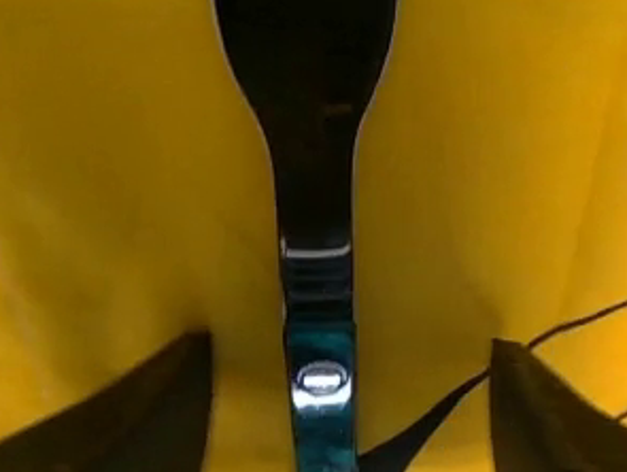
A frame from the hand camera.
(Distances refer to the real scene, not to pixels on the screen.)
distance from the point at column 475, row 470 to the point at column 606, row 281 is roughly 56 mm
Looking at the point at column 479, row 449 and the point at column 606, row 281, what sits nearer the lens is the point at column 606, row 281.
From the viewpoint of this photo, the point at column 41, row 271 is 133 mm away.
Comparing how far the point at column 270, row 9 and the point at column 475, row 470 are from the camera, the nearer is the point at column 270, row 9.
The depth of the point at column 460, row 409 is 161 mm.
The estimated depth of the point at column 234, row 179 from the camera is 124 mm.
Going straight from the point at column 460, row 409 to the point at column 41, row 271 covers 82 mm.
